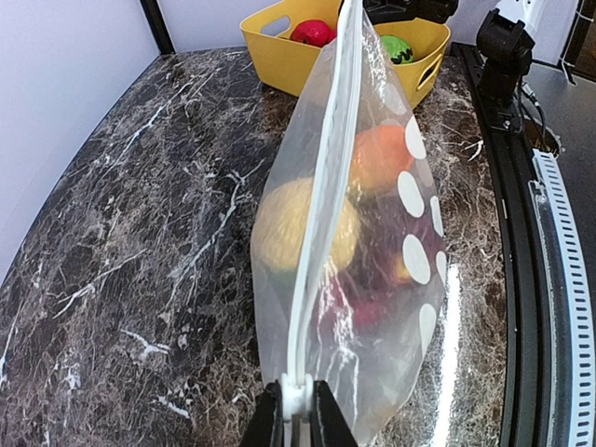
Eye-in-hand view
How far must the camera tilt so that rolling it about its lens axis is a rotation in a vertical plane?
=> 57 deg
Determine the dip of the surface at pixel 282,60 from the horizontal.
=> 82 deg
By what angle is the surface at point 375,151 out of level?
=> 52 deg
